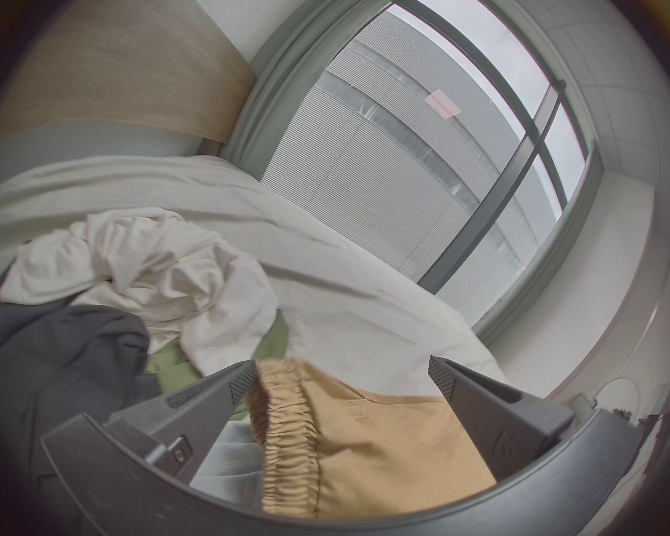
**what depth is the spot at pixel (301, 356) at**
9.5 inches

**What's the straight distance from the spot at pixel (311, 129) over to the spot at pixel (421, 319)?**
42.8 inches

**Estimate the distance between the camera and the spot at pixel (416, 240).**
48.7 inches

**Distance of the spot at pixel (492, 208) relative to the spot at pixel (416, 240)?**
24.5 inches

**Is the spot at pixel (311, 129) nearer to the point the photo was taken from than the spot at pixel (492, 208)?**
yes

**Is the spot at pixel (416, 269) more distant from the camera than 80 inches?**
no

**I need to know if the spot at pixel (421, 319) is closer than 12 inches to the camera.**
no

